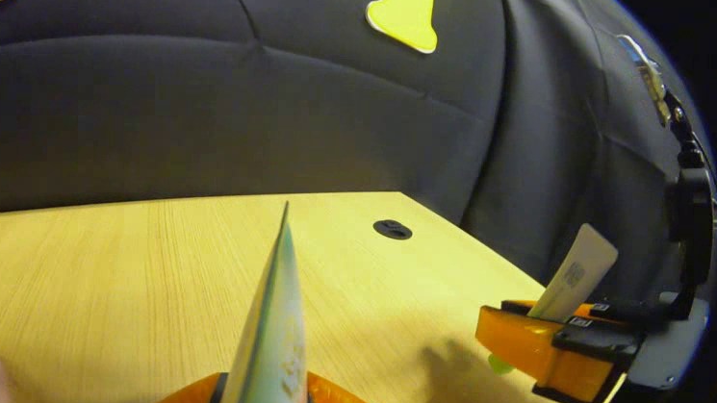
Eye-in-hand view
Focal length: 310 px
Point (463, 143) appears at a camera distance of 61.6 cm.
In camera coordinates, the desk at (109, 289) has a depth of 17.7 cm.
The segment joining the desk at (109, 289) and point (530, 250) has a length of 76.6 cm.
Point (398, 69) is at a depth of 42.9 cm.
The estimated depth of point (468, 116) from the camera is 58.6 cm.
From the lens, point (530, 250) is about 64.2 cm away.
